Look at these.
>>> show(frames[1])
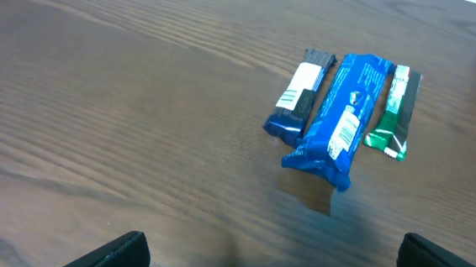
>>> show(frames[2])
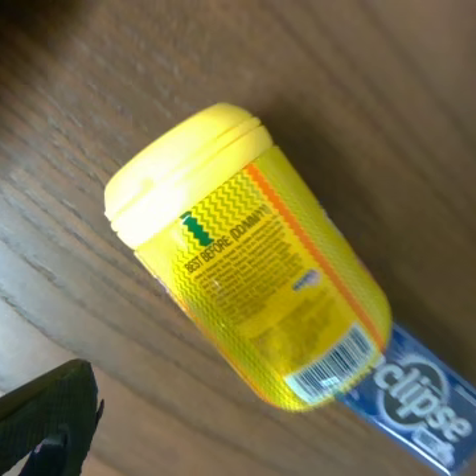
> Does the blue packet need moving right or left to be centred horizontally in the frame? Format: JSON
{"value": "left"}
